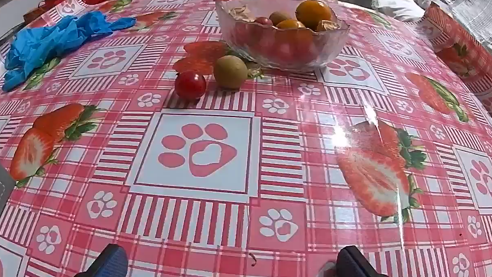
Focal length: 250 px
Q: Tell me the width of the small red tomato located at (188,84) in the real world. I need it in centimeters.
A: 2.3
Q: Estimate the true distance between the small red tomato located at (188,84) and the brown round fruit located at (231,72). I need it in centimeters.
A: 3.3
